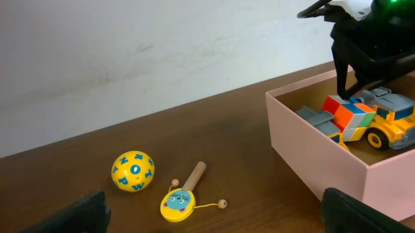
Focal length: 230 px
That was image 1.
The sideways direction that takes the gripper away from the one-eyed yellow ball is right.
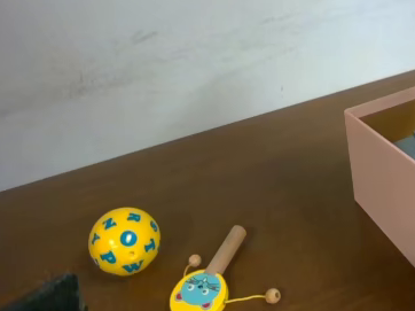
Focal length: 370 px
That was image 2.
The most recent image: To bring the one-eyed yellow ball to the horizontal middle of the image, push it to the right.
